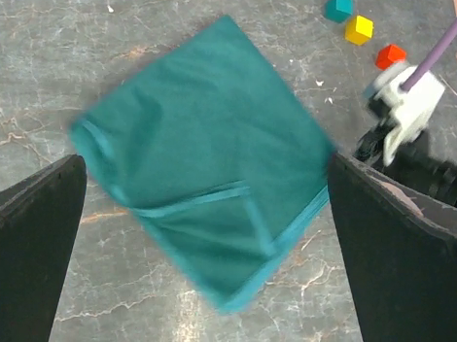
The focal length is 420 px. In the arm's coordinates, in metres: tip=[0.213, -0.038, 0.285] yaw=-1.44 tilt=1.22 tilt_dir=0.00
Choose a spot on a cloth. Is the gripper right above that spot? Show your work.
Cloth: pixel (204, 148)
Where the gripper would land: (112, 218)
Offset right in the image ≈ 0.091 m
Offset up in the image ≈ 0.074 m
Image right, in the arm's axes = (cos(yaw), sin(yaw)) = (cos(-1.44), sin(-1.44)) = (0.130, -0.991)
Image up, in the arm's axes = (-sin(yaw), cos(yaw)) = (0.991, 0.130)
Move = offset right * image right + offset up * image up = 0.091 * (0.130, -0.991) + 0.074 * (0.991, 0.130) = (0.085, -0.081) m
New position = tip + move = (0.213, -0.038) + (0.085, -0.081) = (0.298, -0.119) m
Length of the move = sqrt(0.085^2 + (-0.081)^2) = 0.117 m
Lined up (within 0.02 m)? 0.117 >= 0.02, so no
